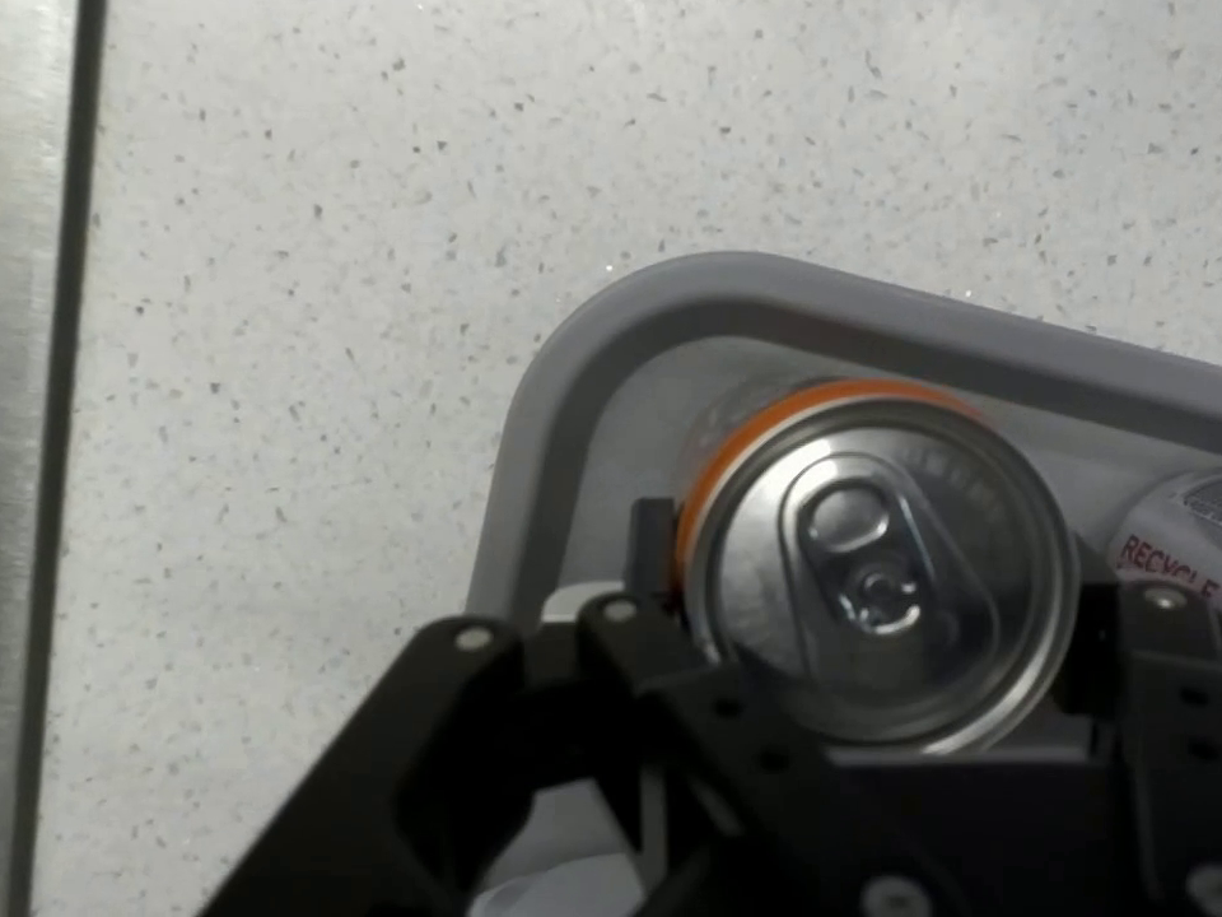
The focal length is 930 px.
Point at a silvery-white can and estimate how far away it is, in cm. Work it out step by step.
Position in the image: (880, 575)
Endpoints: (679, 545), (1077, 581)
Span in pixels = sqrt((1077 - 679)^2 + (581 - 545)^2) = 400 px
True span ≈ 5.8 cm
Distance = focal length * true span / span in pixels = 930 * 5.8 / 400 = 13.5 cm
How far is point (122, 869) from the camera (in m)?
0.263
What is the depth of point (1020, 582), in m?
0.131
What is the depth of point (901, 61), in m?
0.224
